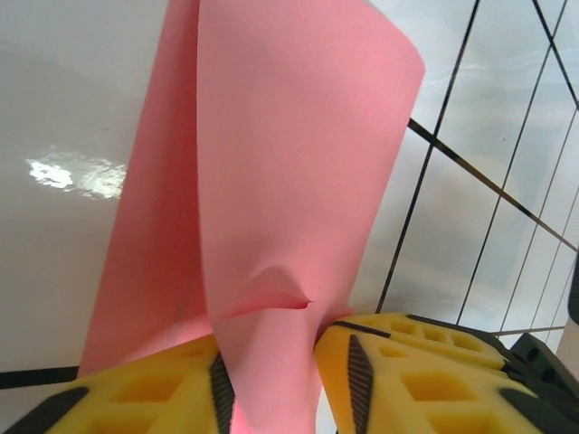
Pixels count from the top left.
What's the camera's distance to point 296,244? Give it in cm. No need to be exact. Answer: ~12 cm.
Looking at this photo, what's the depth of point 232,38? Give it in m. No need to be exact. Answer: ~0.09 m.
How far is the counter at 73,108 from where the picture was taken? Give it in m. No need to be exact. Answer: ~0.07 m.
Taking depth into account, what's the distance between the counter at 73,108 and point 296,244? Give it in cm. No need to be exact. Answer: ~7 cm.
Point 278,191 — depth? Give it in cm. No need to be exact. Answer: ~11 cm.
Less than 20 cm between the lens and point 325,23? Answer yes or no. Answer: Yes.
